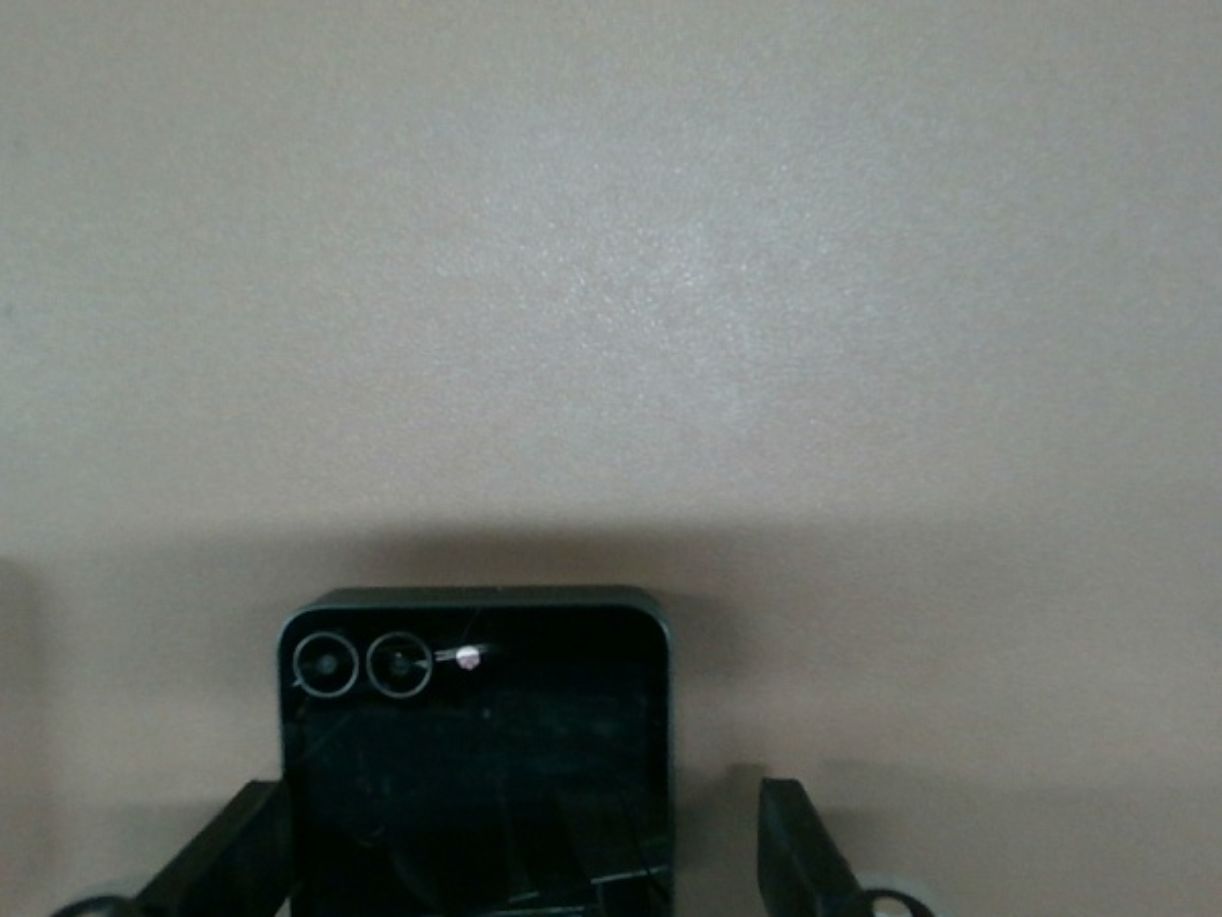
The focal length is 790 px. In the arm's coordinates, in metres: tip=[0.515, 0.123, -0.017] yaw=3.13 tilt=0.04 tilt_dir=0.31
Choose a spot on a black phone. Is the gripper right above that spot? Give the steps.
Black phone: at (477, 738)
Spot straight below the gripper: (527, 796)
Offset right in the image ~ -0.006 m
Offset up in the image ~ 0.022 m
Image right, in the arm's axes = (cos(yaw), sin(yaw)) = (cos(3.13), sin(3.13)) = (-1.000, 0.012)
Image up, in the arm's axes = (-sin(yaw), cos(yaw)) = (-0.012, -1.000)
Move = offset right * image right + offset up * image up = -0.006 * (-1.000, 0.012) + 0.022 * (-0.012, -1.000) = (0.006, -0.022) m
Target = tip + move = (0.515, 0.123) + (0.006, -0.022) = (0.521, 0.101) m
Length of the move = sqrt(0.006**2 + (-0.022)**2) = 0.023 m
Lined up (within 0.02 m)? 0.023 >= 0.02, so no
